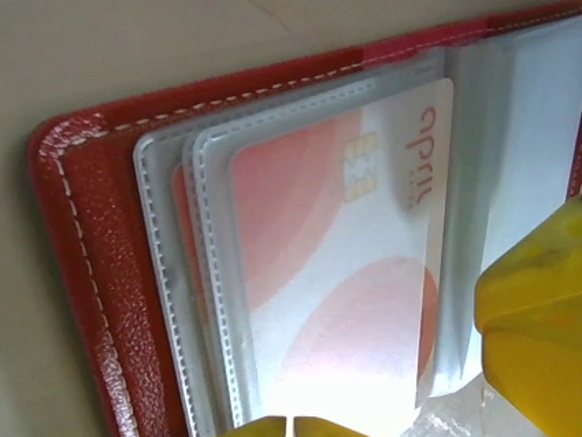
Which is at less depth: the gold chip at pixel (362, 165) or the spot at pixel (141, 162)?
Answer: spot at pixel (141, 162)
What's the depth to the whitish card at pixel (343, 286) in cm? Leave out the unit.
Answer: 10
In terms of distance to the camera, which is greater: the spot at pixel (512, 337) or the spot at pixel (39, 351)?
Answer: spot at pixel (512, 337)
